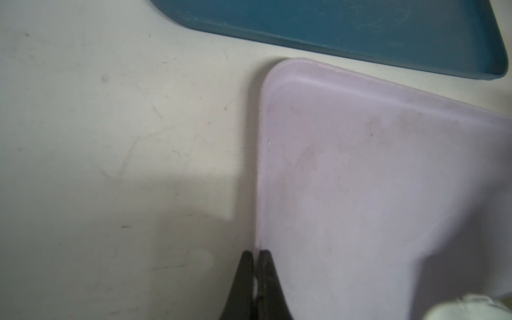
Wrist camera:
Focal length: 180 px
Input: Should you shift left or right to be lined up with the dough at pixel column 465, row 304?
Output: right
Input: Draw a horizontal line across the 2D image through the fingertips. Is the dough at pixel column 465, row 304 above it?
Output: no
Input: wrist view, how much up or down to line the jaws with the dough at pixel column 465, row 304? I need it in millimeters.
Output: down 50
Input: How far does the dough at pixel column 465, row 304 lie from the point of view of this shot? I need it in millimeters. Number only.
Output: 121
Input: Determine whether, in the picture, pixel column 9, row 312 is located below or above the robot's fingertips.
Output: below
